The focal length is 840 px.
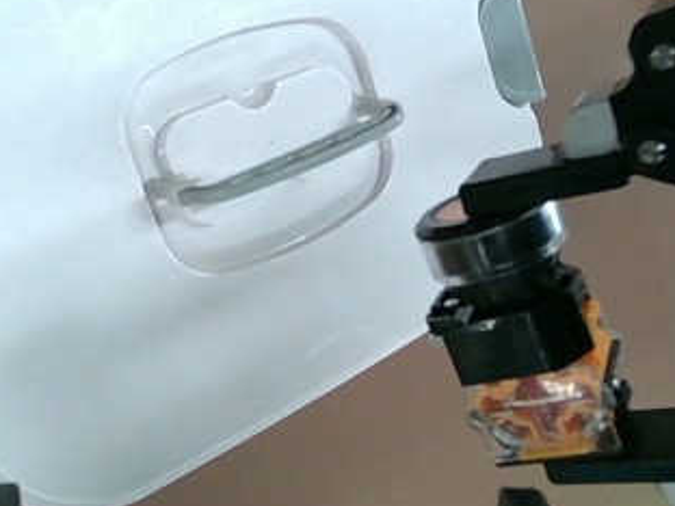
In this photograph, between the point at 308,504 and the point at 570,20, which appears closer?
the point at 308,504

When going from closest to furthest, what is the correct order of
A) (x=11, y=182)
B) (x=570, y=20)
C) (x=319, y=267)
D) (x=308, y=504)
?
(x=11, y=182) < (x=319, y=267) < (x=308, y=504) < (x=570, y=20)

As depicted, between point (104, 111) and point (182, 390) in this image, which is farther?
point (182, 390)

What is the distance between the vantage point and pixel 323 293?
15.53 inches

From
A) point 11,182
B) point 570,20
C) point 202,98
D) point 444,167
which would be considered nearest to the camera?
point 11,182

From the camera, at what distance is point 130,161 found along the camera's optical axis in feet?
1.089

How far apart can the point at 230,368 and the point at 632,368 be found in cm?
49.9

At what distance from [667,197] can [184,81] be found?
1.838 feet

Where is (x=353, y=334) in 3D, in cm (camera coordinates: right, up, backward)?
(0.8, -3.9, -40.8)

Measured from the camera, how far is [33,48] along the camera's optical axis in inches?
12.06

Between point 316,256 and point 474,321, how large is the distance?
0.148 meters

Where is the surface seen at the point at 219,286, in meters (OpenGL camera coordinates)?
(-0.051, -0.014, -0.360)

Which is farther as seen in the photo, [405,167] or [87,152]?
[405,167]

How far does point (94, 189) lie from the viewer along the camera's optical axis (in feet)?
1.062

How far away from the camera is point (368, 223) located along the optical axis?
405 mm

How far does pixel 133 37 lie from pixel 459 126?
0.582ft

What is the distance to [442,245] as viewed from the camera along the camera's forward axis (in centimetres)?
25.3

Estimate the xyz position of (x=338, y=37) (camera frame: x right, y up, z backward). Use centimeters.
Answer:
(0.0, 10.0, -38.5)

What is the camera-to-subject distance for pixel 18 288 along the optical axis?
1.011ft

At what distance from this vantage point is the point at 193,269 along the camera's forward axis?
0.352 metres

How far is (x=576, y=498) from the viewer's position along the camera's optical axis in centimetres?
72.7

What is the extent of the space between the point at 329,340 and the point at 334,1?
159 millimetres

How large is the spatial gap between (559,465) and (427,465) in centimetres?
38.2
